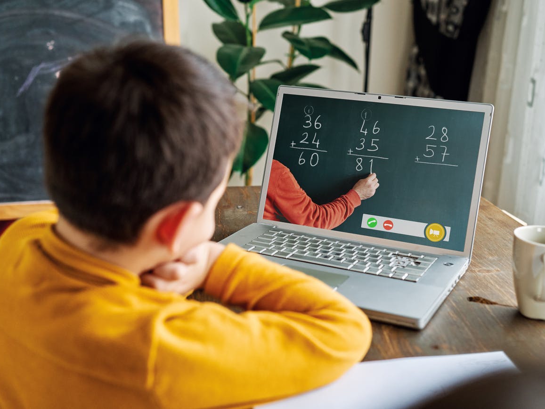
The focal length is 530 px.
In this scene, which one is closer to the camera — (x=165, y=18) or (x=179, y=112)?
(x=179, y=112)

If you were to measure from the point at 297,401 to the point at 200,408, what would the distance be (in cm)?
10

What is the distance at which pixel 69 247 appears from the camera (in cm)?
49

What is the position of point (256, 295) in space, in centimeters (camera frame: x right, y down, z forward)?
(-2, 10, 61)

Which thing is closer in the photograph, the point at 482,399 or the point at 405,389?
the point at 482,399

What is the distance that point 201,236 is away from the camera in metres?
0.53

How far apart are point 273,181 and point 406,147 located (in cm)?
26

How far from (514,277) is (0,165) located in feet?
4.84

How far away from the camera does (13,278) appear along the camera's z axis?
0.52 meters

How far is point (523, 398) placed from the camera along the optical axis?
0.25 metres

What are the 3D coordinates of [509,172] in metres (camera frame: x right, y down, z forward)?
(0.92, -0.12, 2.05)

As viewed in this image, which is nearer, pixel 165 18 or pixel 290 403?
pixel 290 403

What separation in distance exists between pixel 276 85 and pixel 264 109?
164 millimetres

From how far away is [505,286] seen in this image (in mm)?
802

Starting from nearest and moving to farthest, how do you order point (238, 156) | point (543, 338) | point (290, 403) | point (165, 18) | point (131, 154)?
point (131, 154) < point (290, 403) < point (543, 338) < point (165, 18) < point (238, 156)

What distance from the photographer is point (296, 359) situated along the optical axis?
0.52 m

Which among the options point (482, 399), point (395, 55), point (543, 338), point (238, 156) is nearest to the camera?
point (482, 399)

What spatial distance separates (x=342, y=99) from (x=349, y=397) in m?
0.62

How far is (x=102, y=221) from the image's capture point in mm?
478

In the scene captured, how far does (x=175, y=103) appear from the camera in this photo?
0.45m

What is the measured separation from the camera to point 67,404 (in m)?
0.48

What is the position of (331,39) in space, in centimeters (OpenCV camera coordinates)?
(29, -80, 258)

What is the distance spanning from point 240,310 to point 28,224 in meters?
0.29
